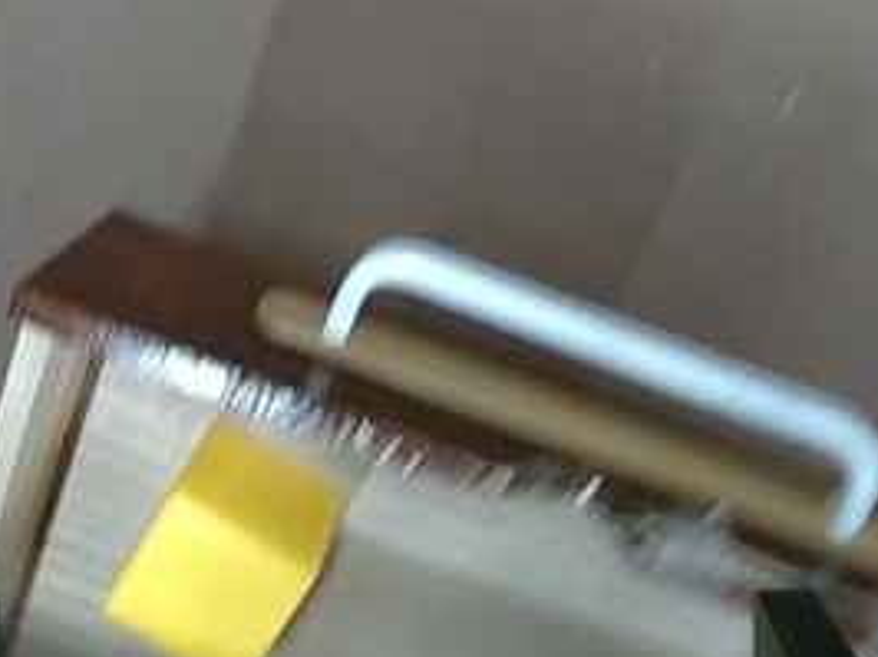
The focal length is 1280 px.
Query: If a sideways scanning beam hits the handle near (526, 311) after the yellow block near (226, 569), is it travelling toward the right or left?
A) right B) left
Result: A) right
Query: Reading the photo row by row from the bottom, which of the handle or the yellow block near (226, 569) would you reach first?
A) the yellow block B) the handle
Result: A) the yellow block
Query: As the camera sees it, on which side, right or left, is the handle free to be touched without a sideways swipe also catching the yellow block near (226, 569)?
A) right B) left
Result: A) right
